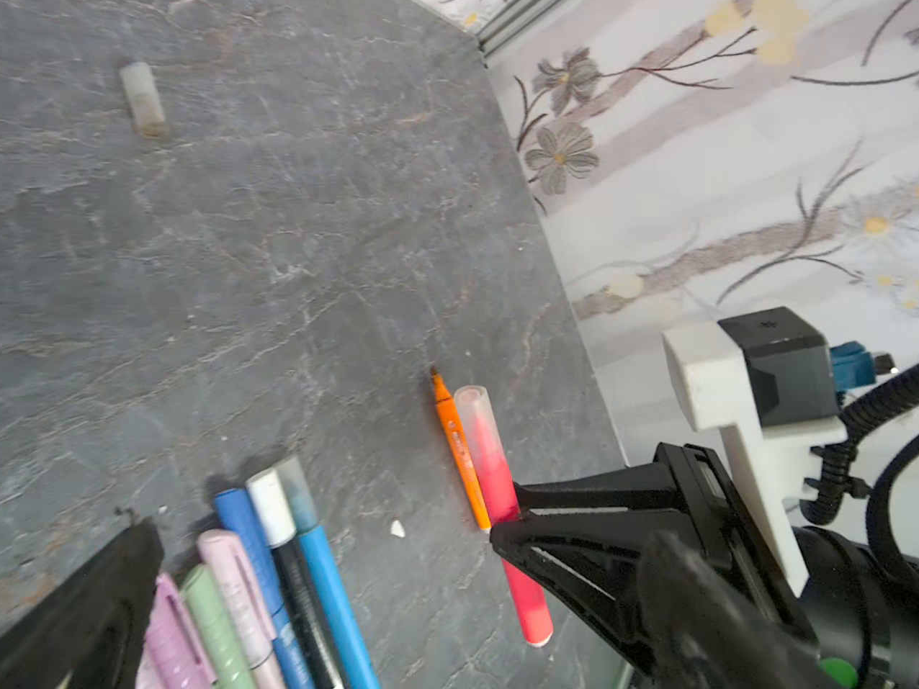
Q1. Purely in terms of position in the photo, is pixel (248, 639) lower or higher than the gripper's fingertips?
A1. Lower

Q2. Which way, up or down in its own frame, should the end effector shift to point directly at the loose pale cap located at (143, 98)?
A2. Up

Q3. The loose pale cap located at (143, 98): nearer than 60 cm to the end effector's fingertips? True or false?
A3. True

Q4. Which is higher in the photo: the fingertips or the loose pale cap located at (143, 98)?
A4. The loose pale cap located at (143, 98)

